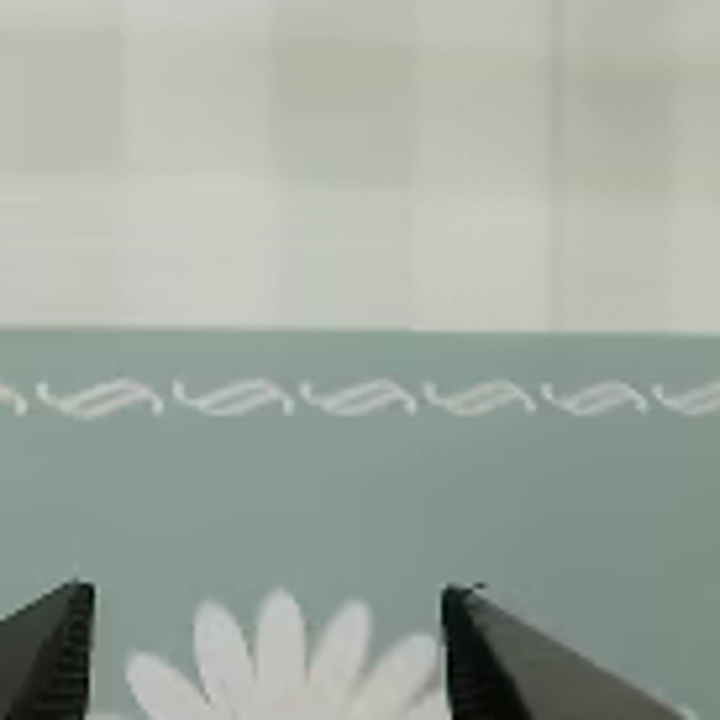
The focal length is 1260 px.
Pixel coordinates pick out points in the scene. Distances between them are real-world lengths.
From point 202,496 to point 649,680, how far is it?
141mm

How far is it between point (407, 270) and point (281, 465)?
6.3 cm

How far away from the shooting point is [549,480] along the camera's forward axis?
0.357 meters

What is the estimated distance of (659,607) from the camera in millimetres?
366

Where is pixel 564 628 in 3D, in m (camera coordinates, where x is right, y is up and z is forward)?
(0.058, -0.076, 0.356)

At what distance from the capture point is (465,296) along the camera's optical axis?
352 mm

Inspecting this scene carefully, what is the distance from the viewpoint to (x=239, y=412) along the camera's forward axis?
332 millimetres

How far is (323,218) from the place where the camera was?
1.117 feet

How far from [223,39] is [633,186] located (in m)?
0.123

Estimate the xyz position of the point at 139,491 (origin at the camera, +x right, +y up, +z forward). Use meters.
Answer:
(-0.057, -0.034, 0.323)

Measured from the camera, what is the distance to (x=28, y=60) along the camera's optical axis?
320 mm

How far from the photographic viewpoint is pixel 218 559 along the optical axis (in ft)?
1.076

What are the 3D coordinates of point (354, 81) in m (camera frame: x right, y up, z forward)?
(-0.002, 0.075, 0.344)

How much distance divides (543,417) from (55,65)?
162 mm

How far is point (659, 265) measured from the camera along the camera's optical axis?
1.213 ft

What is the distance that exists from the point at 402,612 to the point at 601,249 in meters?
0.117

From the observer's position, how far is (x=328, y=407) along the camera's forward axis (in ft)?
1.111
